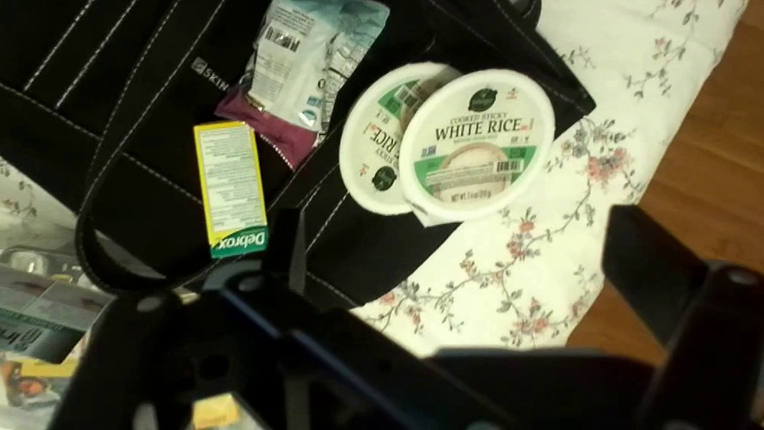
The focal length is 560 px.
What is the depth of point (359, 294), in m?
0.512
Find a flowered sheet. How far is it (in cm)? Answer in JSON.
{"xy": [656, 16], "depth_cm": 48.4}
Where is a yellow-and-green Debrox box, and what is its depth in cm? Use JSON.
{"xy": [231, 185], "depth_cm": 43.9}
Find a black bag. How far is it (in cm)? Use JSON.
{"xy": [233, 23], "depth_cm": 45.4}
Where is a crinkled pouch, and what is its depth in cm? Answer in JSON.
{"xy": [302, 50], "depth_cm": 39.7}
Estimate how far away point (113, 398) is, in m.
0.084
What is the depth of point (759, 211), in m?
1.303
